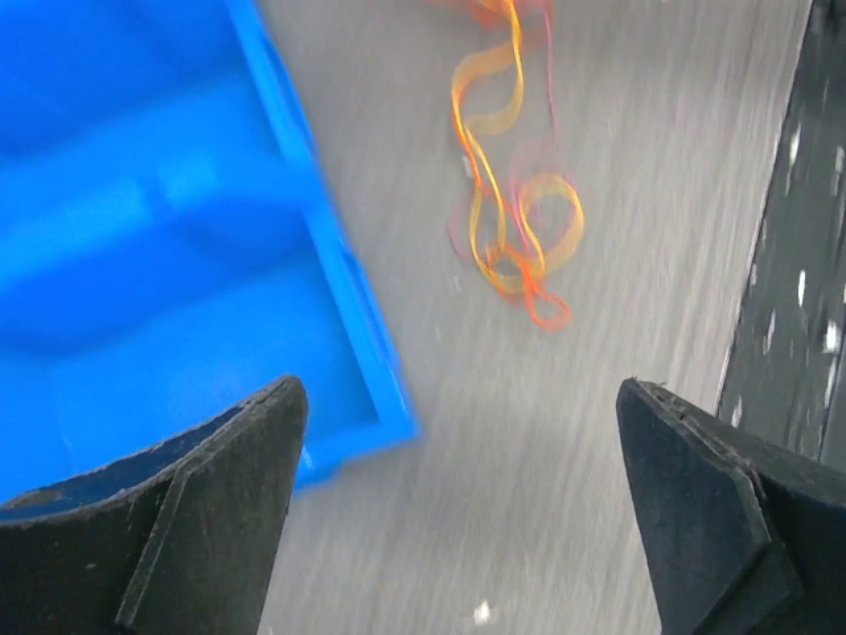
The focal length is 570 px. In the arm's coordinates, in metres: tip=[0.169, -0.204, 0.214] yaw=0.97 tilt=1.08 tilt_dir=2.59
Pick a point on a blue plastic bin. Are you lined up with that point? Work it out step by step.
Blue plastic bin: pixel (144, 281)
Going straight down, the gripper lands at: (507, 417)
Error right in the picture ≈ -0.203 m
Error up in the picture ≈ 0.075 m
Picture right, in the arm's axes = (cos(yaw), sin(yaw)) = (cos(0.97), sin(0.97)) = (0.565, 0.825)
Picture up, in the arm's axes = (-sin(yaw), cos(yaw)) = (-0.825, 0.565)
Move = error right × picture right + error up × picture up = -0.203 × (0.565, 0.825) + 0.075 × (-0.825, 0.565) = (-0.177, -0.125) m
Goal = tip + move = (0.169, -0.204) + (-0.177, -0.125) = (-0.008, -0.329) m
Length of the move = √((-0.177)² + (-0.125)²) = 0.217 m
Lined up (within 0.02 m)? 0.217 ≥ 0.02, so no
